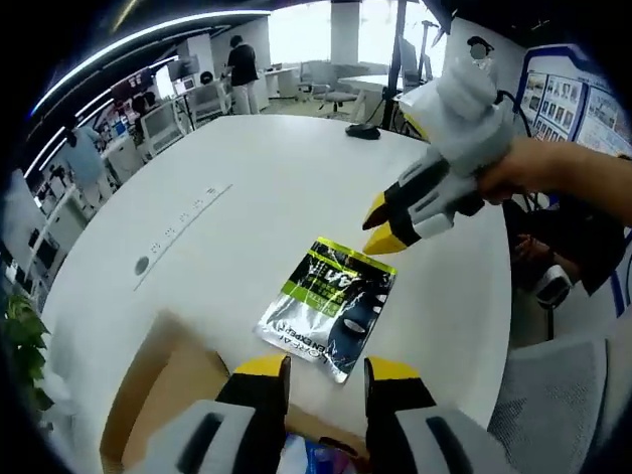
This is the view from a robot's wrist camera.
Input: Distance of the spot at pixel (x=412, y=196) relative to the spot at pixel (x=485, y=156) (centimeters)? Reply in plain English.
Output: Straight-line distance, the spot at pixel (x=485, y=156) to the spot at pixel (x=412, y=196): 10.1 centimeters.
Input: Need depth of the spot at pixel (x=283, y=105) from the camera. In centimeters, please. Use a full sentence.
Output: In this image, the depth of the spot at pixel (x=283, y=105) is roughly 331.3 centimeters.
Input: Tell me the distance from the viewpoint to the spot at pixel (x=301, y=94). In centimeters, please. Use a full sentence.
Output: From the lens, the spot at pixel (x=301, y=94) is about 345.1 centimeters away.
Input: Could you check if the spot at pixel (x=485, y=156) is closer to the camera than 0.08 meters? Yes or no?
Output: no
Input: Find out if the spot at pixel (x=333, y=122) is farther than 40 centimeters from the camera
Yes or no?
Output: yes
